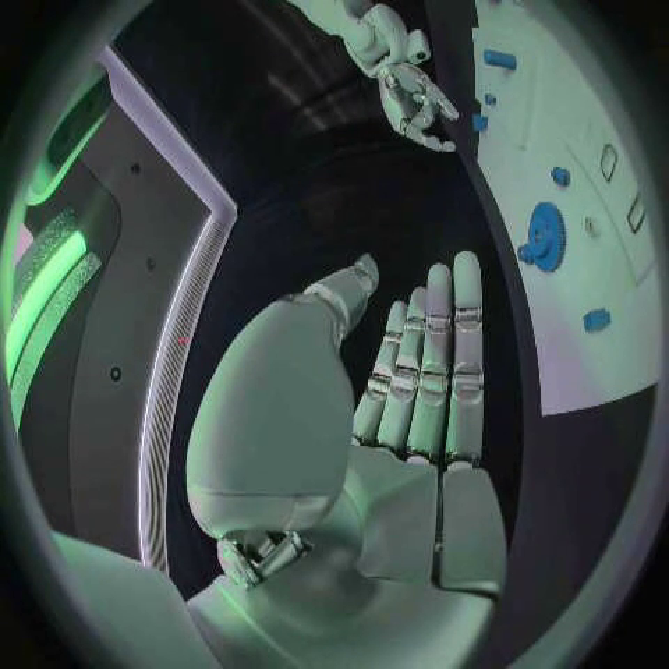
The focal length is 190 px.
I'd like the distance from the camera to the pale ribbed strip at (x=181, y=361). -> Looks like 0.972 m.
